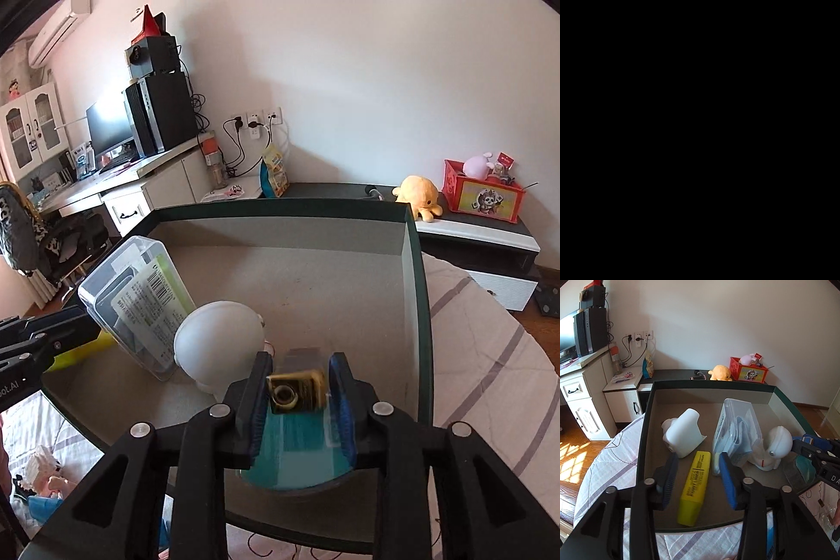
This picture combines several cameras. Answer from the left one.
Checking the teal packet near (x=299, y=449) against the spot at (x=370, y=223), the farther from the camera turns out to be the spot at (x=370, y=223).
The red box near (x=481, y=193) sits 0.75 m from the camera.
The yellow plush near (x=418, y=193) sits 0.80 m from the camera.
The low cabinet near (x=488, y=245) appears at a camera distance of 0.72 m.
